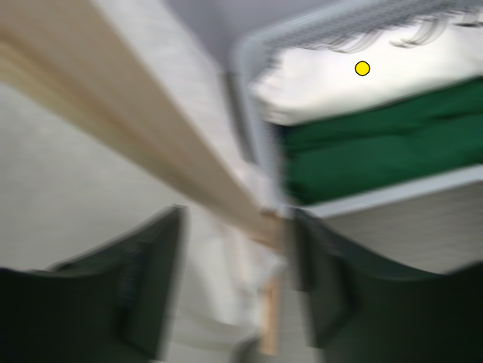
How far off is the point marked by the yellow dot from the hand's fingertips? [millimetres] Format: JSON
{"estimate_mm": 282}
